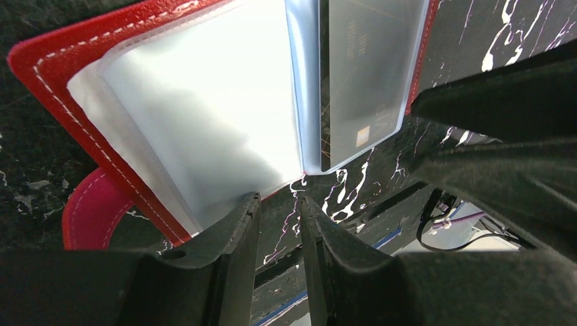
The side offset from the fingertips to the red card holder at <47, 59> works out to 5 centimeters to the left.
